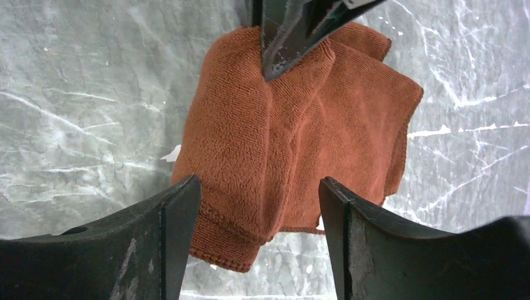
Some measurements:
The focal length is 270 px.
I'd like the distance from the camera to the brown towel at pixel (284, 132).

I'd say 17.0 cm.

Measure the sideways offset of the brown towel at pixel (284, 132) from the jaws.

Something like 1.4 cm right.

